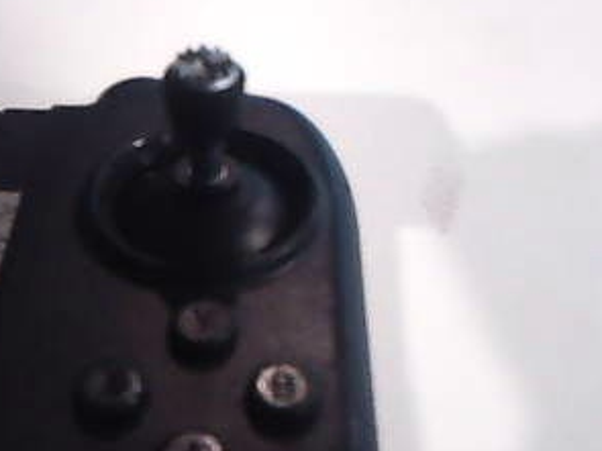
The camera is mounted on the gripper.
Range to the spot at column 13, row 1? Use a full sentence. The camera is 7.9 in from the spot at column 13, row 1.
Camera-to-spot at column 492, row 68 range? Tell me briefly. 7.9 in from the camera.
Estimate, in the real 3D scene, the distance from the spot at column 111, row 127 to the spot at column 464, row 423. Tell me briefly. Approximately 2.9 in.
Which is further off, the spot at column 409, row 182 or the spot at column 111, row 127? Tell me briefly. The spot at column 409, row 182 is further.
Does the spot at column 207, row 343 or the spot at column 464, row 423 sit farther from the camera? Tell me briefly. The spot at column 464, row 423 is deeper.
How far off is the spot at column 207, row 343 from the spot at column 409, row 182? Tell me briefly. ~3.7 in
